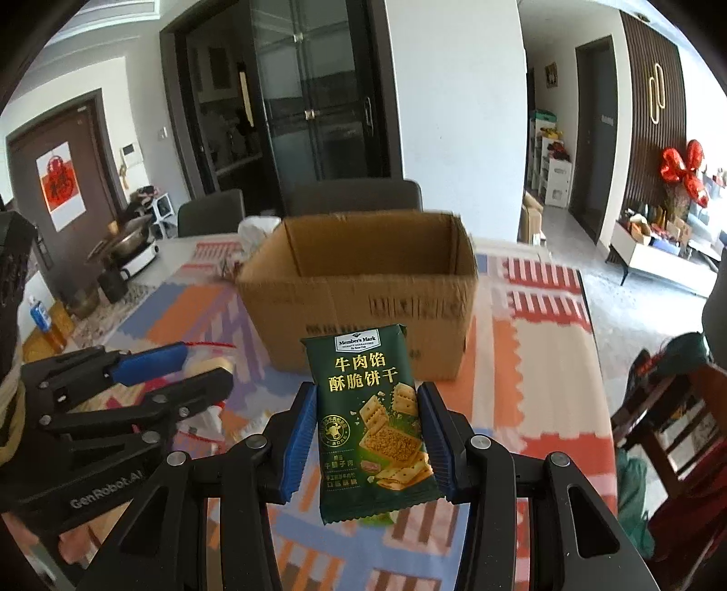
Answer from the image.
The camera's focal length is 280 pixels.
Q: How far into the scene is point 394,101, counting from the camera? (Unit: centimeters) Number only.
A: 100.2
Q: How far does the camera sit from point 202,278? (Unit: centimeters) Number only.
A: 58.8
Q: Camera-to-point 473,170 range? (Unit: centimeters) Number only.
A: 112.8
